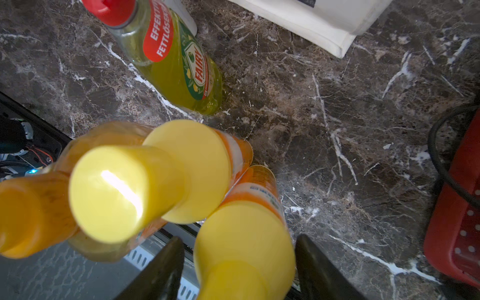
Q1. L/R offset to the yellow-capped bottle seen at 169,178 from the tips in cm?
A1. Left by 2.5 cm

Q2. What distance is the yellow-capped bottle seen at 169,178 from the camera at in cm?
A2. 5.9 cm

Q3. Tool frame: the yellow-capped bottle seen at 169,178's up/down offset from the tool axis in cm?
A3. Up by 5.3 cm

